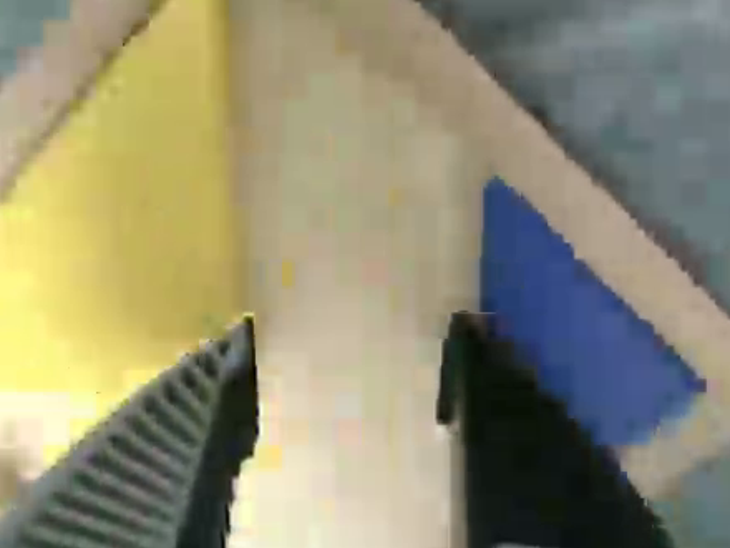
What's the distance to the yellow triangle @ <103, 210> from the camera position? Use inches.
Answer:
around 4.8 inches
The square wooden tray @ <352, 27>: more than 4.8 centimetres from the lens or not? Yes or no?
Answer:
yes
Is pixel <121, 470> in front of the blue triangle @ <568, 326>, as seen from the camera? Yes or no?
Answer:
yes
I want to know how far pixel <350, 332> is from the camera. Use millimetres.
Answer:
around 133 millimetres
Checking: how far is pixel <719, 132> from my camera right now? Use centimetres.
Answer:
around 11.8 centimetres
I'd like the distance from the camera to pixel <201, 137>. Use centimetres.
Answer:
around 11.8 centimetres
